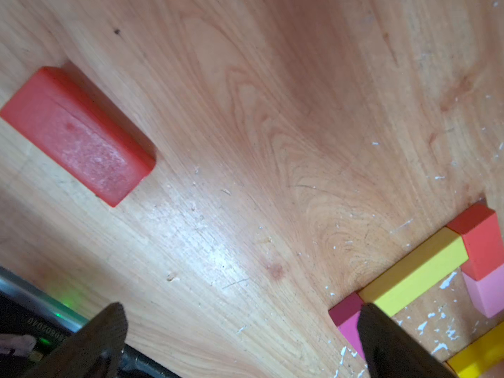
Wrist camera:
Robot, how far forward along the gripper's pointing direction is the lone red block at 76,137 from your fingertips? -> ~4.5 cm.
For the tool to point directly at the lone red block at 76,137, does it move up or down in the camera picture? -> Up.
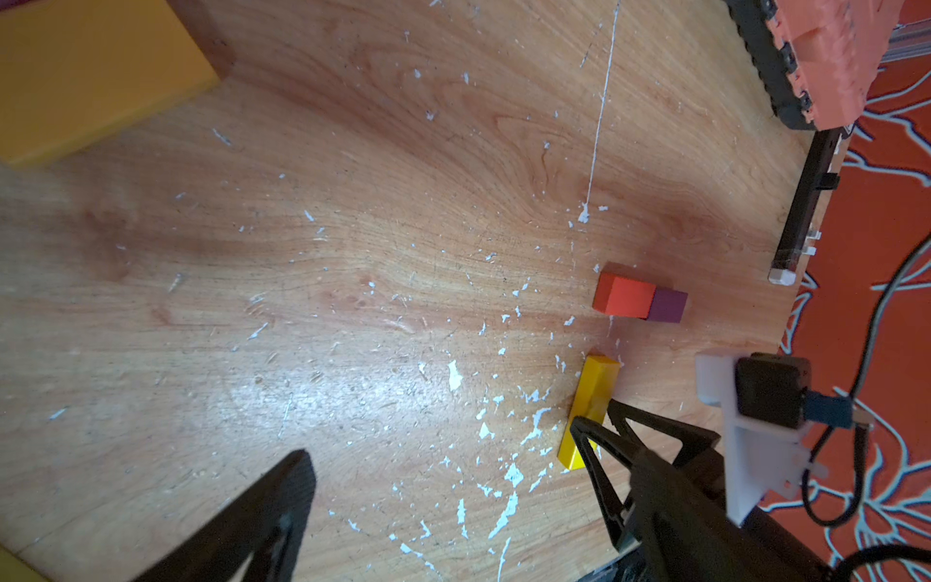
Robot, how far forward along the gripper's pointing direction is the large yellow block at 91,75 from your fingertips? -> ~4.8 cm.
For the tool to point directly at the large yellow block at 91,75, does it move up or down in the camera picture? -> Up.
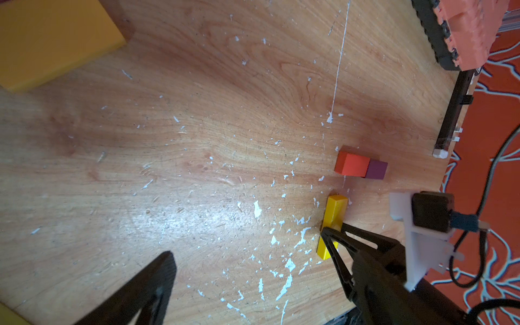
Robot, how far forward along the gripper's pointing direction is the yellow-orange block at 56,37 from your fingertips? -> ~4.7 cm.
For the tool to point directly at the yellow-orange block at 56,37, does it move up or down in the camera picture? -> Up.
